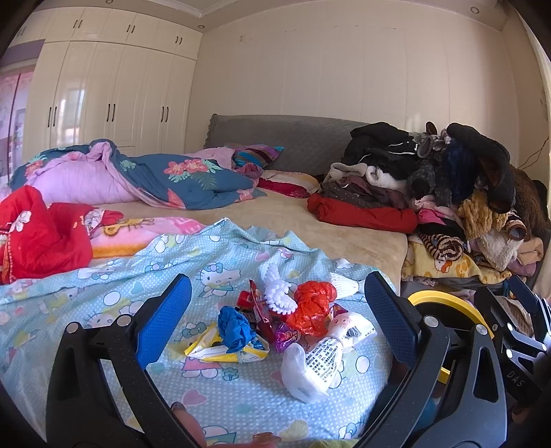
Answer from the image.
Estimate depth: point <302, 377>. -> About 183 millimetres.
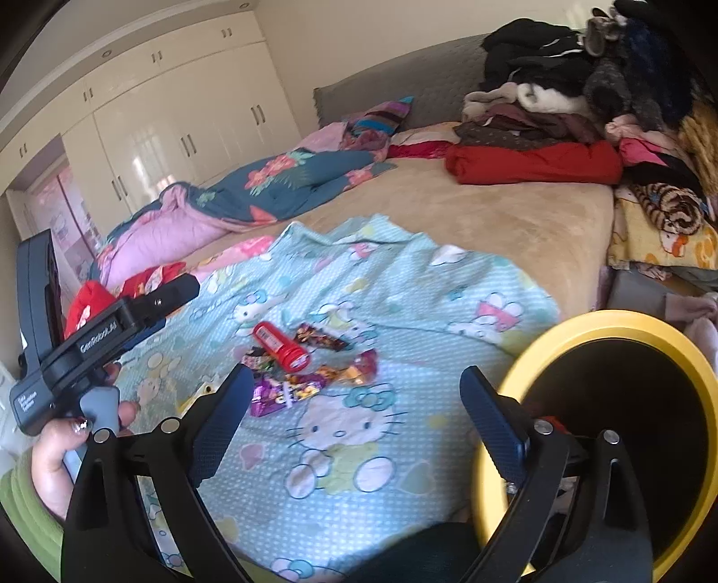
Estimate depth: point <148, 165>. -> About 1838 millimetres.
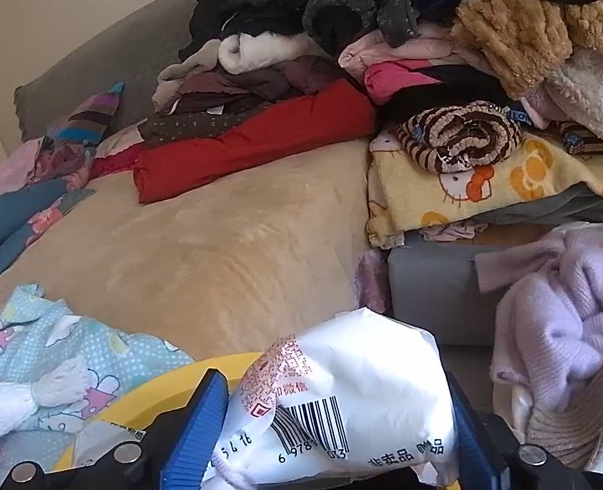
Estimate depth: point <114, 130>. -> About 1545 millimetres.
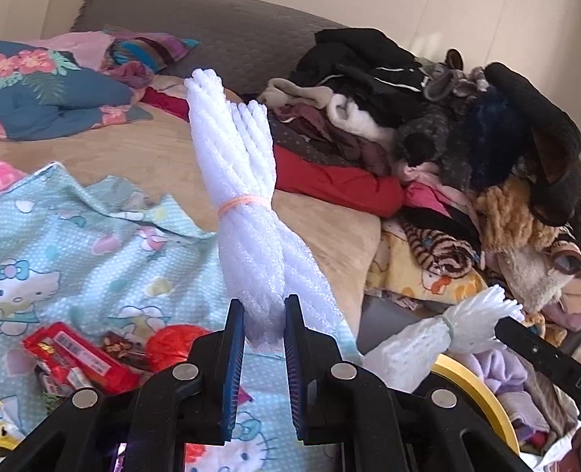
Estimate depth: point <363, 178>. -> About 898 millimetres.
